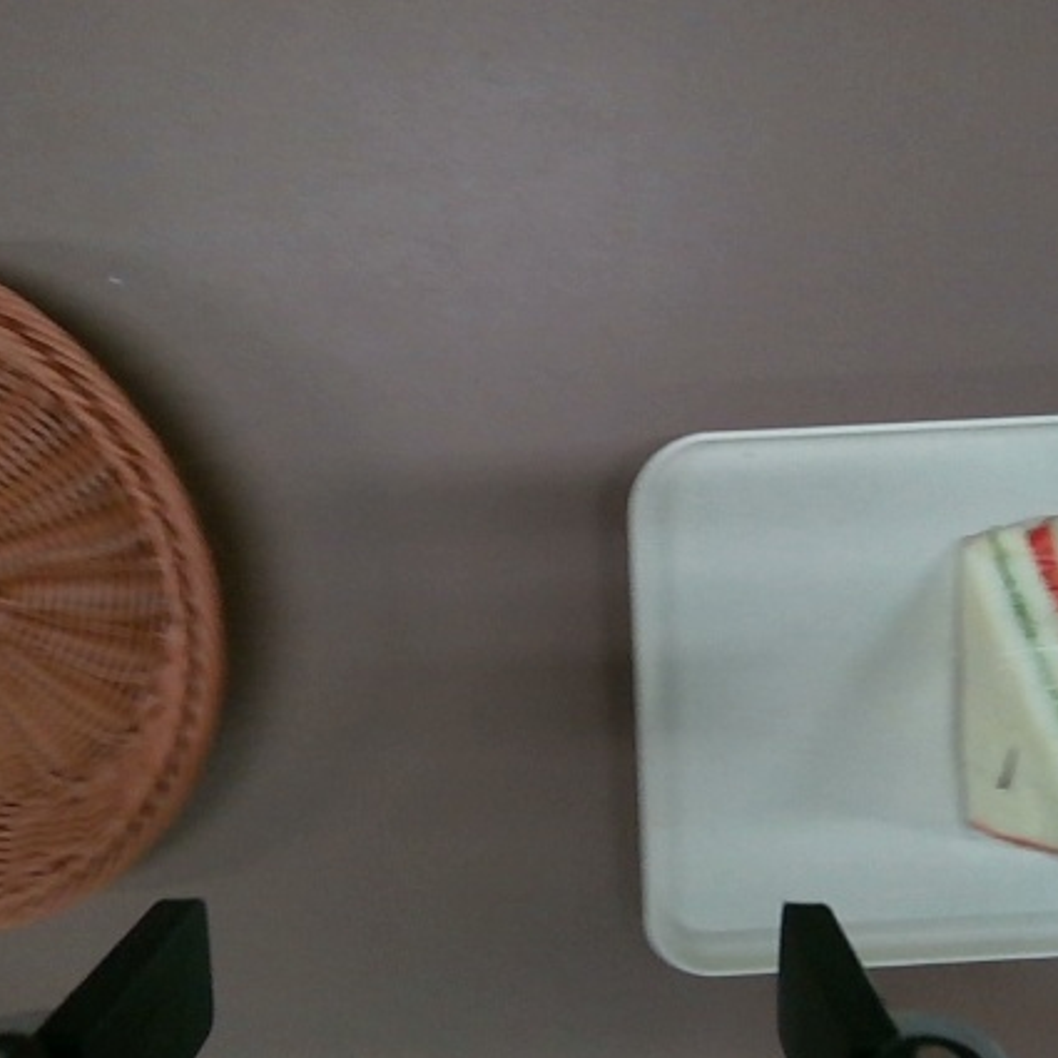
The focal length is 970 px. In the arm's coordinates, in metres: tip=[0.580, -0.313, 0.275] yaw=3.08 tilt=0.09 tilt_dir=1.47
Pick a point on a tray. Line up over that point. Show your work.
Tray: at (817, 740)
Where the gripper would land: (544, 566)
Error right in the picture ≈ 0.125 m
Error up in the picture ≈ -0.084 m
Picture right, in the arm's axes = (cos(yaw), sin(yaw)) = (cos(3.08), sin(3.08)) = (-0.998, 0.062)
Picture up, in the arm's axes = (-sin(yaw), cos(yaw)) = (-0.062, -0.998)
Move = error right × picture right + error up × picture up = 0.125 × (-0.998, 0.062) + (-0.084) × (-0.062, -0.998) = (-0.120, 0.092) m
Goal = tip + move = (0.580, -0.313) + (-0.120, 0.092) = (0.460, -0.221) m
Distance to move = √((-0.120)² + 0.092²) = 0.151 m
Lined up already (within 0.02 m)? 0.151 ≥ 0.02, so no
